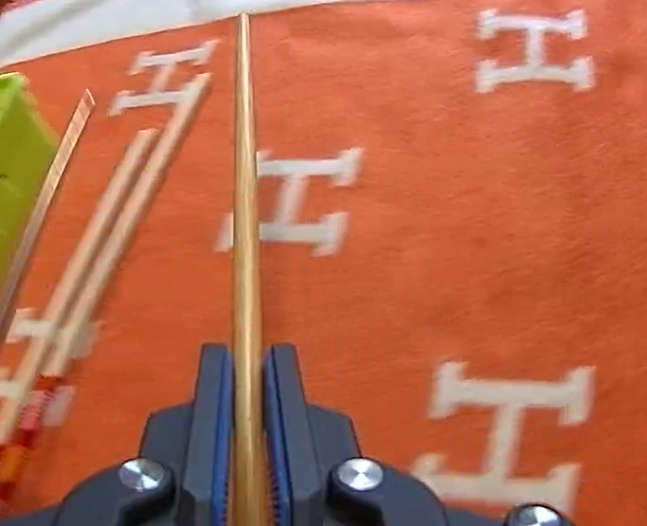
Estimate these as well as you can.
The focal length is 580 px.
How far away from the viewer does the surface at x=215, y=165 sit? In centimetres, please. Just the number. 23
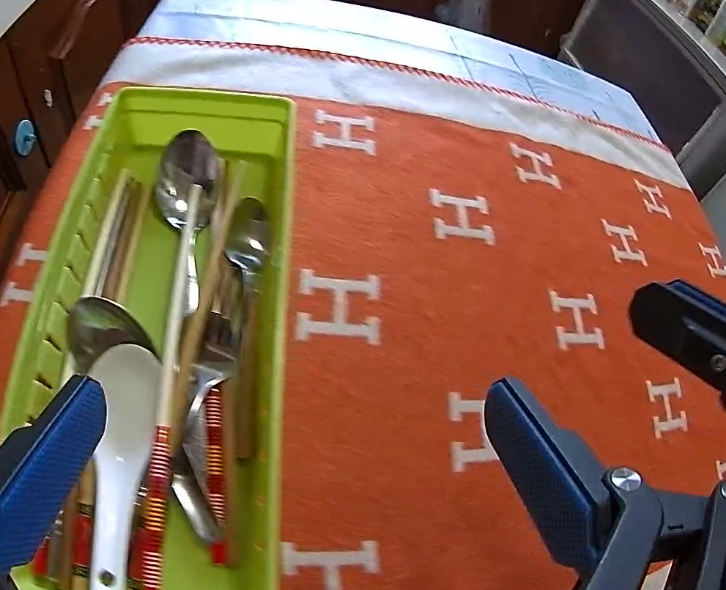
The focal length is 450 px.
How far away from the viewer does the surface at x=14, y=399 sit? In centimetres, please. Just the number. 14
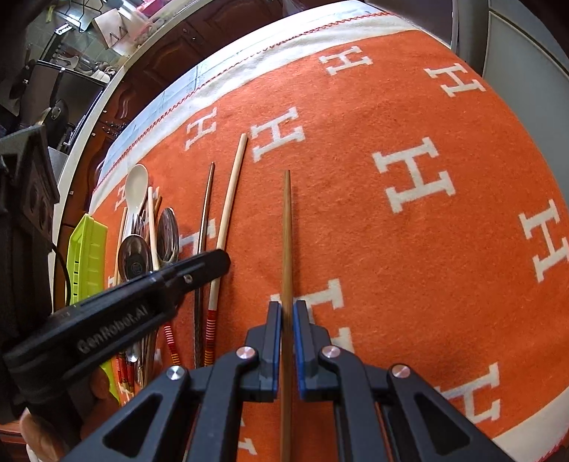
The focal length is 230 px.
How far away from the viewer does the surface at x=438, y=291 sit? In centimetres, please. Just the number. 10
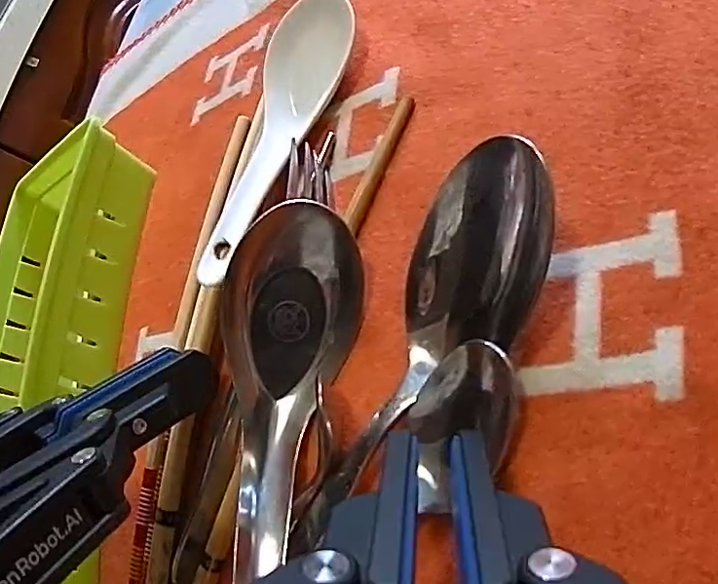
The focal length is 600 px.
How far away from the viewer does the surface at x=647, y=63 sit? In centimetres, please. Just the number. 14
